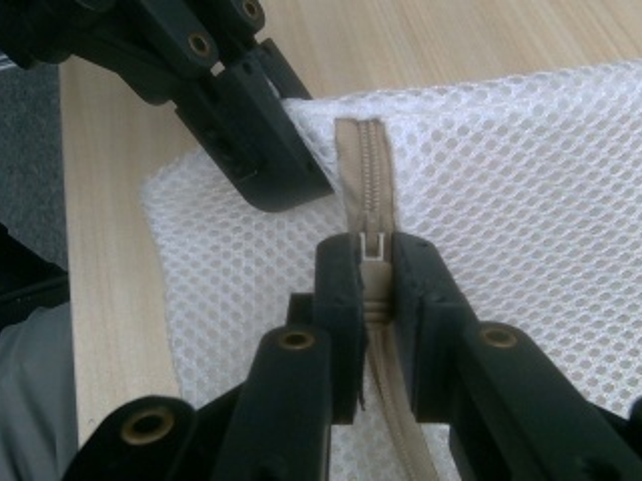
<question>What is the depth value of the tan zipper tape at (x=364, y=161)?</question>
<answer>3.7 in.</answer>
<question>what's the gap in depth from the surface at (x=145, y=25) to the surface at (x=117, y=365)</question>
<answer>2.1 in.</answer>
<question>Report the depth value at the surface at (x=167, y=129).</question>
<answer>6.8 in.</answer>
<question>What's the distance to the surface at (x=484, y=169) from the camera position?</question>
<answer>4.6 in.</answer>
<question>How much distance lies between the surface at (x=307, y=45) and the tan zipper tape at (x=364, y=161), point to point?</question>
<answer>4.2 in.</answer>
<question>Based on this photo, what's the distance between the surface at (x=484, y=169) and the surface at (x=145, y=25)?</question>
<answer>3.5 in.</answer>
<question>What margin of depth does the surface at (x=307, y=45) have over the surface at (x=614, y=351)?</question>
<answer>2.1 in.</answer>
<question>What's the distance from my viewpoint to the surface at (x=374, y=175)?</question>
<answer>3.7 in.</answer>
